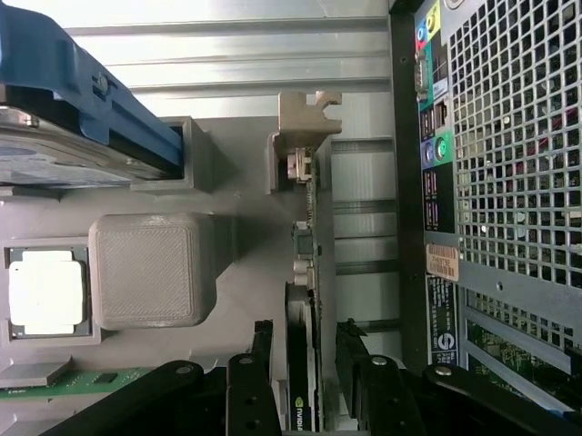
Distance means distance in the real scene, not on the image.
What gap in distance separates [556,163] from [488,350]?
0.383 feet

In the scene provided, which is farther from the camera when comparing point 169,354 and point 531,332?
point 169,354

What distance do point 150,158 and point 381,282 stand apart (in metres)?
0.160

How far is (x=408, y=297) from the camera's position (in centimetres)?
22.1

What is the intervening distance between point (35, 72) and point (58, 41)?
11mm

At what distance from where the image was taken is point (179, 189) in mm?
187

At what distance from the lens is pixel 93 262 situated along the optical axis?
0.087 m

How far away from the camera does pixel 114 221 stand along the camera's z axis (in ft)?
0.287

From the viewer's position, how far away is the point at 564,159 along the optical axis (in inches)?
4.35

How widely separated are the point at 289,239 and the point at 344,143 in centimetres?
7.2

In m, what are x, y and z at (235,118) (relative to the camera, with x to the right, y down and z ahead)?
(-0.035, -0.066, 0.227)

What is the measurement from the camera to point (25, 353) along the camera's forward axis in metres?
0.220

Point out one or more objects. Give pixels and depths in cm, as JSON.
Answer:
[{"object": "black computer case", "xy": [491, 182], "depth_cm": 14.9}, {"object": "thin dark edge-standing gpu", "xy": [300, 378], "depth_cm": 15.4}]

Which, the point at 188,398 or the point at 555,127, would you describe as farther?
the point at 555,127

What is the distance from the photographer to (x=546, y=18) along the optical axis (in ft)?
0.377

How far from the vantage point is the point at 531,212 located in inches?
5.01

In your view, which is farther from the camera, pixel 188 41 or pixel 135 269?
pixel 188 41

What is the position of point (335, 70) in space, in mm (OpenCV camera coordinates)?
(29, -99, 232)
